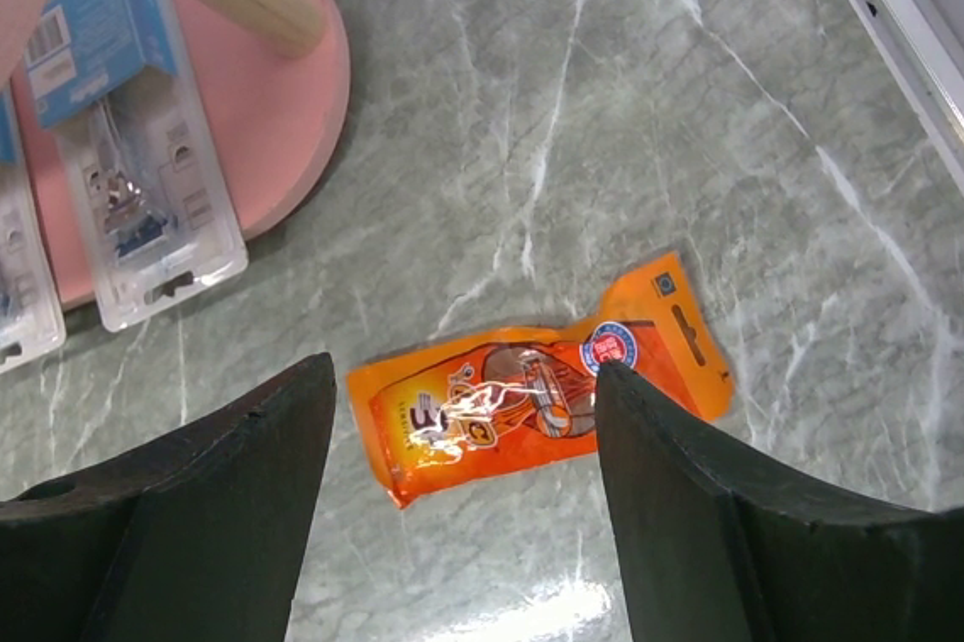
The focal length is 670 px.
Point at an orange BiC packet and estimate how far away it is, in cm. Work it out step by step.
Pixel: (495, 404)
Edge pixels: (367, 455), (708, 330)
Apparent span = √((708 − 367)² + (455 − 330)²) = 363 px
Actual span ≈ 17.4 cm
Depth = focal length × actual span / apparent span = 670 × 17.4 / 363 = 32.1 cm
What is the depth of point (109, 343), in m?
0.414
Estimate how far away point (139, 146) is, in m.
0.371
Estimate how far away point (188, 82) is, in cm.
36.5
